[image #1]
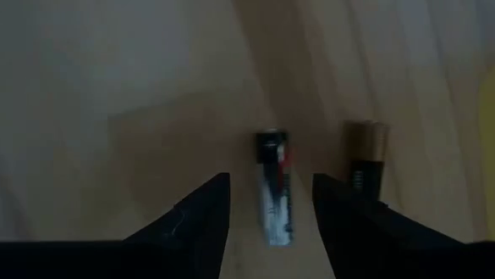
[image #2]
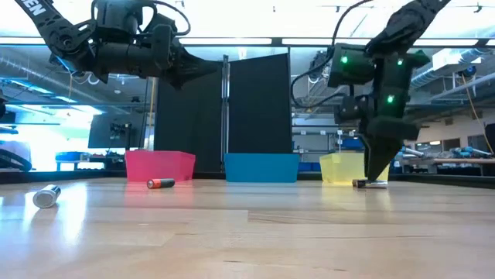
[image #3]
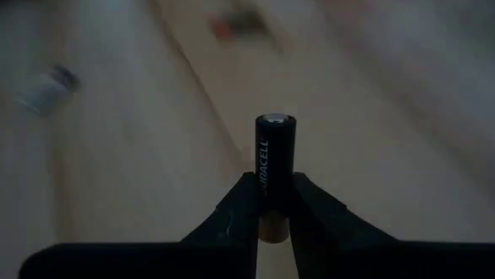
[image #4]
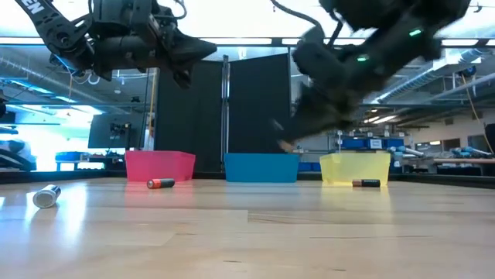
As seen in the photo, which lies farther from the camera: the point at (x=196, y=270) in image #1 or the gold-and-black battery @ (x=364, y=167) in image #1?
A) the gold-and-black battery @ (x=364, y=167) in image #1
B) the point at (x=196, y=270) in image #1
A) the gold-and-black battery @ (x=364, y=167) in image #1
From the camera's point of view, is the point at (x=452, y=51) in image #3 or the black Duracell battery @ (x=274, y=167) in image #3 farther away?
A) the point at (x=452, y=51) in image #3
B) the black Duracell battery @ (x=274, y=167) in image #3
A) the point at (x=452, y=51) in image #3
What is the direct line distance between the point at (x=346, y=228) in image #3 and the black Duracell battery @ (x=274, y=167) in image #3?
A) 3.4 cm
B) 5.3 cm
A) 3.4 cm
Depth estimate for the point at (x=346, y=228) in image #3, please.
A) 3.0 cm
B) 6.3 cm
B) 6.3 cm
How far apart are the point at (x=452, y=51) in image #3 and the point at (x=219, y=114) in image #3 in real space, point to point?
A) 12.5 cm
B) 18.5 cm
B) 18.5 cm
